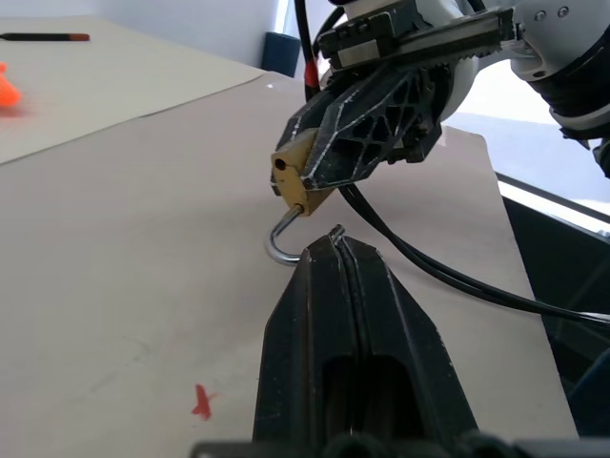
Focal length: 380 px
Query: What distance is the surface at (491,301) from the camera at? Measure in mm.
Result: Approx. 244 millimetres
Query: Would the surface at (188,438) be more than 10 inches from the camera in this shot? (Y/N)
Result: N
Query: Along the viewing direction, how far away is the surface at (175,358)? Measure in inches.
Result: Approx. 6.5 inches
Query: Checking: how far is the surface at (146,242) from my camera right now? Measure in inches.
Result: Approx. 8.7 inches
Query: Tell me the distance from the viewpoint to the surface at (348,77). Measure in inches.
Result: Approx. 6.1 inches
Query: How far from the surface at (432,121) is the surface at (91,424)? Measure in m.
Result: Approx. 0.181 metres
